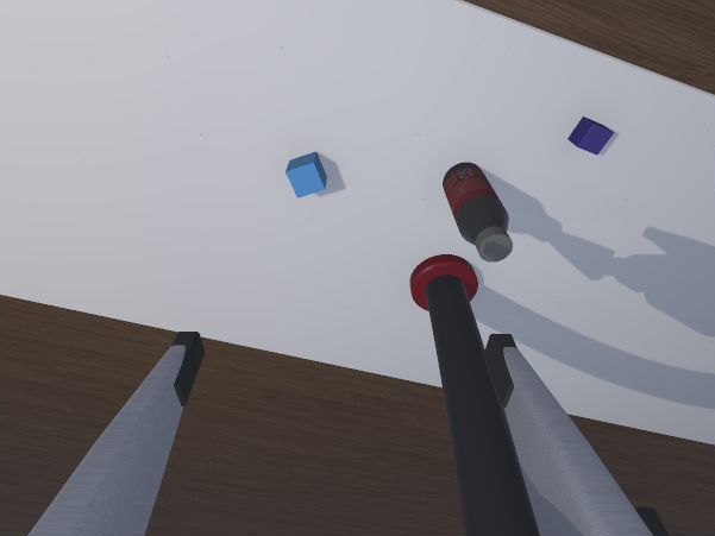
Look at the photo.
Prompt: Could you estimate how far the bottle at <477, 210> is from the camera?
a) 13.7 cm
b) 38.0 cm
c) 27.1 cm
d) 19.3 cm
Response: b)

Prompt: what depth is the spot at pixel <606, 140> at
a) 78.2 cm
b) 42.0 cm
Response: b)

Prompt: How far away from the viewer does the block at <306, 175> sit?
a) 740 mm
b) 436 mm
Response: b)

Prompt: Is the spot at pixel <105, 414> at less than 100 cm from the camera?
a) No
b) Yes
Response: a)

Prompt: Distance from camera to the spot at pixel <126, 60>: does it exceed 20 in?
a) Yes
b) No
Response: b)

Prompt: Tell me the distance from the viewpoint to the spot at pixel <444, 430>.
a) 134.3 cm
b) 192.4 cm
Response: b)

